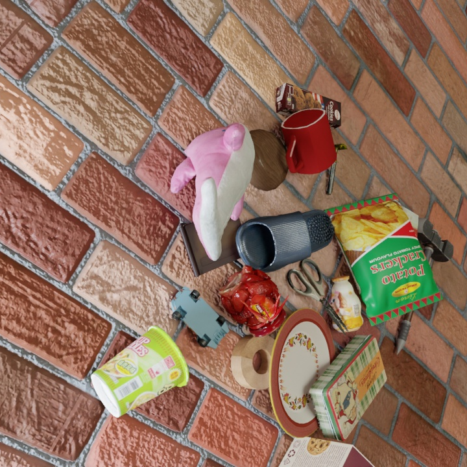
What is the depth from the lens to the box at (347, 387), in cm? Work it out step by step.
Opposite edges: (377, 342), (319, 427)
Actual span across the view ≈ 20.0 cm
Span in pixels = sqrt((377 - 319)^2 + (427 - 342)^2) = 103 px
Focal length ≈ 600 px
Depth = focal length * actual span / span in pixels = 600 * 20.0 / 103 = 116.5 cm
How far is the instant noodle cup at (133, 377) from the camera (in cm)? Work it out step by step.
Opposite edges: (104, 406), (178, 347)
Actual span across the view ≈ 13.4 cm
Span in pixels = sqrt((178 - 104)^2 + (406 - 347)^2) = 95 px
Depth = focal length * actual span / span in pixels = 600 * 13.4 / 95 = 84.6 cm
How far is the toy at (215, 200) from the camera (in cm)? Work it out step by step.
Opposite edges: (248, 129), (197, 236)
Actual span across the view ≈ 18.8 cm
Span in pixels = sqrt((248 - 197)^2 + (236 - 129)^2) = 119 px
Depth = focal length * actual span / span in pixels = 600 * 18.8 / 119 = 94.8 cm
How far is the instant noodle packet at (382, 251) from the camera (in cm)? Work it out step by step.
Opposite edges: (361, 200), (404, 314)
Actual span across the view ≈ 25.3 cm
Span in pixels = sqrt((404 - 361)^2 + (314 - 200)^2) = 122 px
Depth = focal length * actual span / span in pixels = 600 * 25.3 / 122 = 124.4 cm
